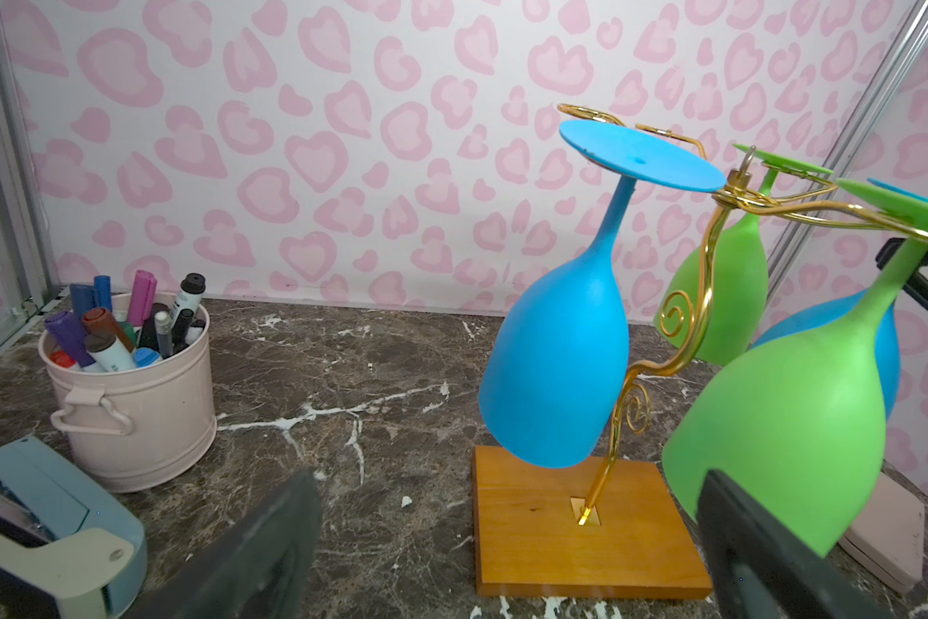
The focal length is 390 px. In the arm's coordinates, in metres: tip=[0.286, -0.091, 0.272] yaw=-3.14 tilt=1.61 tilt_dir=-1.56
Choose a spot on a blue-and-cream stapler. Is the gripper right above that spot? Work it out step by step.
Blue-and-cream stapler: pixel (48, 530)
Going straight down, the gripper lands: below the image
Offset right in the image ≈ -0.238 m
Offset up in the image ≈ 0.102 m
Image right, in the arm's axes = (cos(yaw), sin(yaw)) = (cos(-3.14), sin(-3.14)) = (-1.000, -0.002)
Image up, in the arm's axes = (-sin(yaw), cos(yaw)) = (0.002, -1.000)
Move = offset right × image right + offset up × image up = -0.238 × (-1.000, -0.002) + 0.102 × (0.002, -1.000) = (0.238, -0.102) m
Goal = tip + move = (0.286, -0.091) + (0.238, -0.102) = (0.524, -0.193) m
Distance to move = √(0.238² + (-0.102)²) = 0.259 m
Lined up (within 0.02 m)? 0.259 ≥ 0.02, so no
